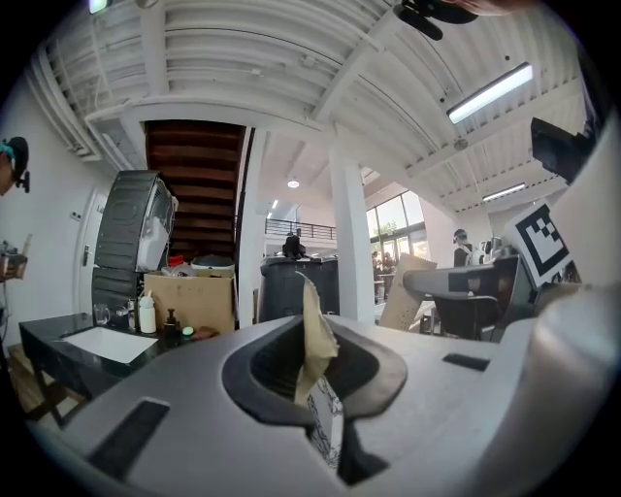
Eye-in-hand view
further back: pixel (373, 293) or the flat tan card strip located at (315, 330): Pixel (373, 293).
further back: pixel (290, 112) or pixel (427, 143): Pixel (427, 143).
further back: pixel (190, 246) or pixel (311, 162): Pixel (311, 162).
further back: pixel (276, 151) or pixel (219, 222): Pixel (276, 151).
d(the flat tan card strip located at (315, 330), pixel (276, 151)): 21.6 ft.
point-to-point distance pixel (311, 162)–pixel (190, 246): 17.7 ft.
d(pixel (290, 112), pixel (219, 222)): 5.8 ft.
